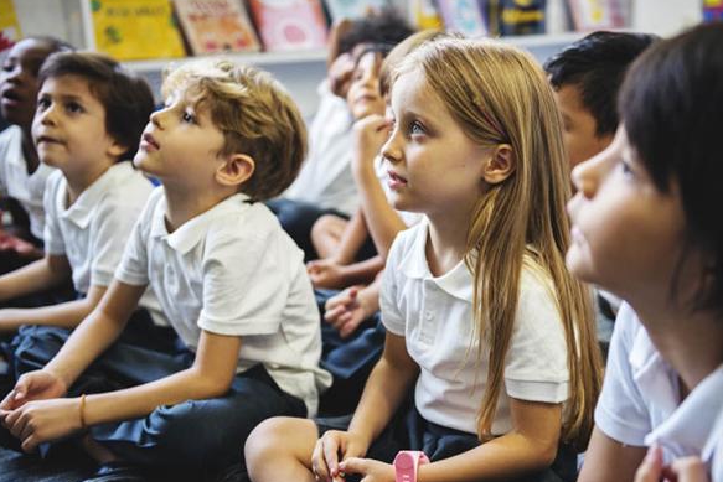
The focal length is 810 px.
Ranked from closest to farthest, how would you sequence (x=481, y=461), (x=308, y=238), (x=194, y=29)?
(x=481, y=461) → (x=308, y=238) → (x=194, y=29)

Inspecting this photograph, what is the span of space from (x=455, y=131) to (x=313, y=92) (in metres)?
1.90

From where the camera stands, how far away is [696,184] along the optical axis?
0.61 metres

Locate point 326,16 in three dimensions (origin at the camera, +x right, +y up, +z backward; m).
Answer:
(-0.12, 0.75, -2.74)

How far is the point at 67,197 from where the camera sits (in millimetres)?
1606

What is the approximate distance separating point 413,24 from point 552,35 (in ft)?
1.80

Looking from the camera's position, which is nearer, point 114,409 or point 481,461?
point 481,461

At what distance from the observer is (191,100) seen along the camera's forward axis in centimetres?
126

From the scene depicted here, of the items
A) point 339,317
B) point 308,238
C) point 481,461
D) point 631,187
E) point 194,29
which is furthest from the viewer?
point 194,29

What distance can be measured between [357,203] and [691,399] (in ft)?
4.68

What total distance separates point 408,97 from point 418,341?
1.03 feet

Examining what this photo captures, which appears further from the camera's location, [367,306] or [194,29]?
[194,29]

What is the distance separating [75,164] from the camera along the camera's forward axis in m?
1.52

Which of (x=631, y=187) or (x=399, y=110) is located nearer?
(x=631, y=187)

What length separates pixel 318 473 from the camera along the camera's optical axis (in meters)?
1.01

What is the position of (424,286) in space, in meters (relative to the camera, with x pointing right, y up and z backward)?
(0.08, -0.06, -1.03)

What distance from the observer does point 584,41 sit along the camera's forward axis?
4.60ft

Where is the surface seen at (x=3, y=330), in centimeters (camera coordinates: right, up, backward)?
(-68, -17, -154)

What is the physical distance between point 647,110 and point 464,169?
37 cm

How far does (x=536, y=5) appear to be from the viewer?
2.93m

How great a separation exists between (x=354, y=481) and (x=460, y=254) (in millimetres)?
311

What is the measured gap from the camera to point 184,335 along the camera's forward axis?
1345mm

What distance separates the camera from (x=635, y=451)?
821mm
